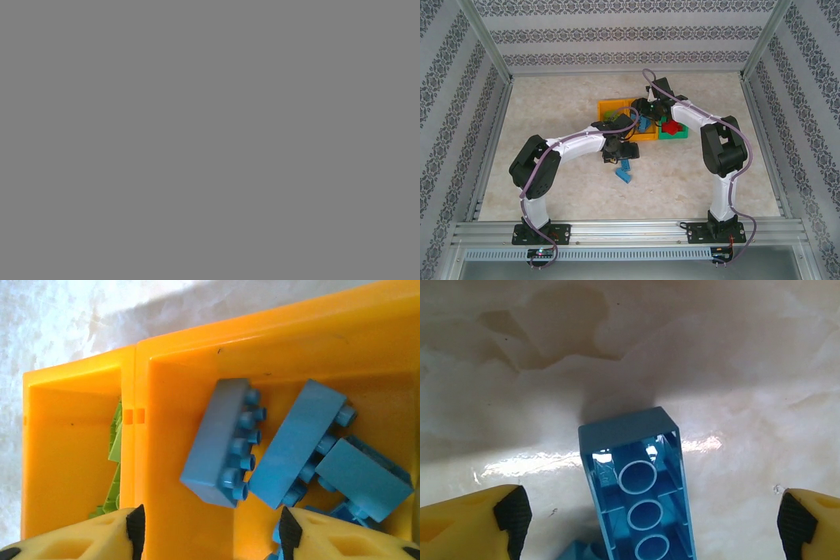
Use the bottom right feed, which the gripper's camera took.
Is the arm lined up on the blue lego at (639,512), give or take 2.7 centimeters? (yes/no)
Yes
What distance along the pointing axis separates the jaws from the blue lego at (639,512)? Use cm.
1
